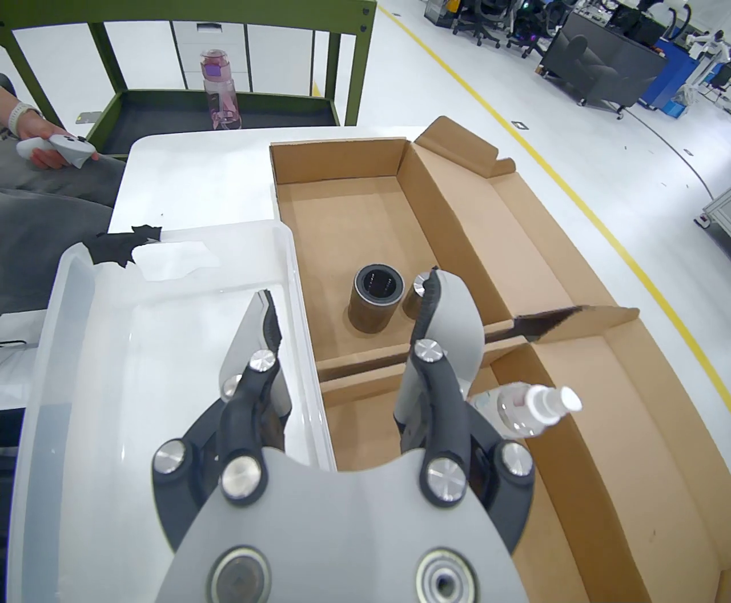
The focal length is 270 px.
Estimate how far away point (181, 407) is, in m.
0.26
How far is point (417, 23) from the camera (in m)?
3.12
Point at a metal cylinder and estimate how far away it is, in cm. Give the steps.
Location: (369, 283)
Opposite edges: (351, 293), (397, 303)
Span in pixels = sqrt((397 - 351)**2 + (303 - 293)**2) = 47 px
Real span ~ 4.7 cm
Depth = focal length * real span / span in pixels = 270 * 4.7 / 47 = 27.0 cm
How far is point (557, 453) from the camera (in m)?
0.24
